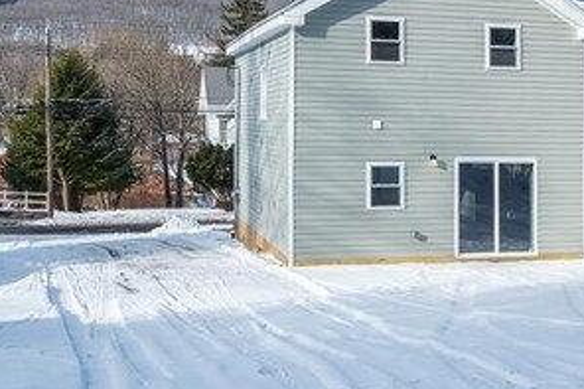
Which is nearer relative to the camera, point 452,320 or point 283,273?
point 452,320

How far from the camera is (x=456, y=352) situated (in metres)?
10.1

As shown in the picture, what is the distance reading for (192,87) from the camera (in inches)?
2157

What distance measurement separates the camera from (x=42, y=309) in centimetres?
1335

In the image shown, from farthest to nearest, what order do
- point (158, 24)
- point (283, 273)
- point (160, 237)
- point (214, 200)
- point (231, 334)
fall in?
1. point (158, 24)
2. point (214, 200)
3. point (160, 237)
4. point (283, 273)
5. point (231, 334)

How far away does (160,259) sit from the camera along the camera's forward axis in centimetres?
1938

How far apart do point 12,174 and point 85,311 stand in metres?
32.7

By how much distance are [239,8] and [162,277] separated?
44.3 metres

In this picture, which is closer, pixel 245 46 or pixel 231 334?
pixel 231 334

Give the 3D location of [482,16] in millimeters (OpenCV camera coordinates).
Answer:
(3885, -3619, 17483)

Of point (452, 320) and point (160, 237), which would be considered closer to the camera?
point (452, 320)

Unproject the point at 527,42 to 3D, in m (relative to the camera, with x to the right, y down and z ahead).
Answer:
(4.86, -3.13, 17.66)

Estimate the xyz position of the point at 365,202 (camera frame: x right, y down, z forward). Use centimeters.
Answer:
(145, 15, 1719)

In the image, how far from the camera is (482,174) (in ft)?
58.2

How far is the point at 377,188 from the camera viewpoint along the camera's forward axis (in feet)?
56.6

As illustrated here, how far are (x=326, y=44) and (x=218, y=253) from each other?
5.87 metres

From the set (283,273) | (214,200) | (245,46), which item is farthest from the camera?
(214,200)

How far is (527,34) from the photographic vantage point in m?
17.6

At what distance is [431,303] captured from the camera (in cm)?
1336

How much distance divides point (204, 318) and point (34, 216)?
27779 mm

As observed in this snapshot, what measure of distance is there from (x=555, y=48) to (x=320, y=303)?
811 cm

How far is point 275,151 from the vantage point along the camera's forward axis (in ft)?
60.4

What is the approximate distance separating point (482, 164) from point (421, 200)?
4.96 feet
